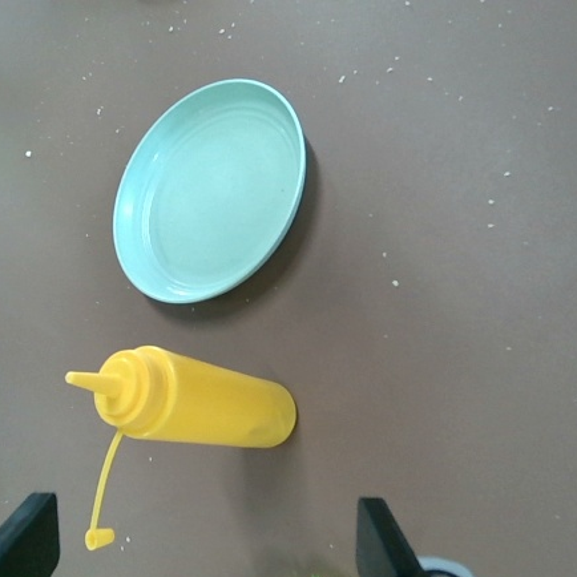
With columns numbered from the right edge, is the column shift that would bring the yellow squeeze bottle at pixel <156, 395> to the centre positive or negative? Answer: negative
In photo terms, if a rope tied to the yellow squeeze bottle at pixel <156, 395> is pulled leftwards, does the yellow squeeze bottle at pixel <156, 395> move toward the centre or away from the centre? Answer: away from the centre
